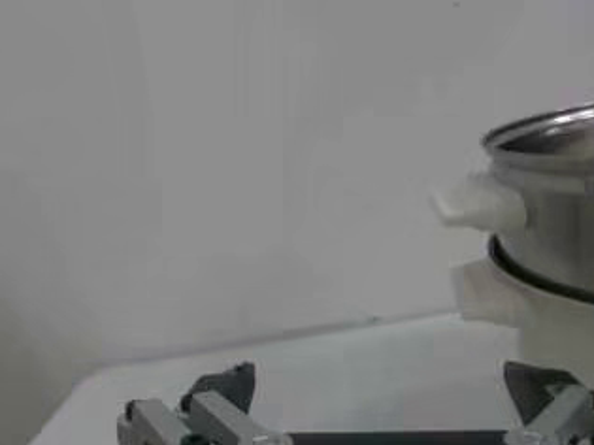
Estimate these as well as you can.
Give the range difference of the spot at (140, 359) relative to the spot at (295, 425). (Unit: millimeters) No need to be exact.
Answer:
About 199 millimeters
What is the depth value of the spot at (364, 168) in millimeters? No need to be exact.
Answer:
About 650 millimeters
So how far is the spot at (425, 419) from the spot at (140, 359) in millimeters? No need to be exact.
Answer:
About 362 millimeters
